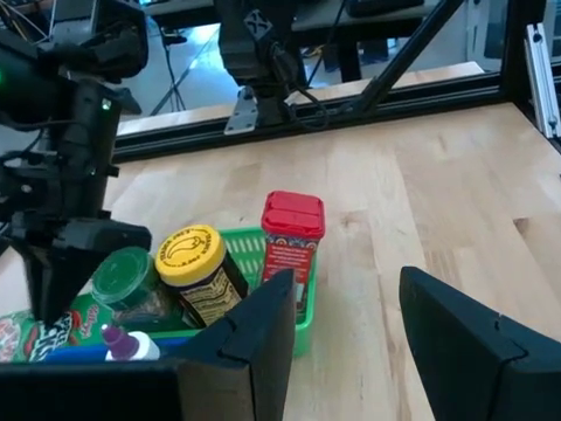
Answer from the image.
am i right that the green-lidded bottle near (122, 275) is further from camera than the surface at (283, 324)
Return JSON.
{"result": true}
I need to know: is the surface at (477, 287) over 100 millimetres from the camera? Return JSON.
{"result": true}
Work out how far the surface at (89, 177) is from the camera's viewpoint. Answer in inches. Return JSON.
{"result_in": 13.0}
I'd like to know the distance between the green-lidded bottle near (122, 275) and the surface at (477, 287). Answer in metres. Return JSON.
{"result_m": 0.280}
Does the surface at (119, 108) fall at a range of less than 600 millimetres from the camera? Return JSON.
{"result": true}
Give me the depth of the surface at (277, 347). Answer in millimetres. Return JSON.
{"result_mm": 77}
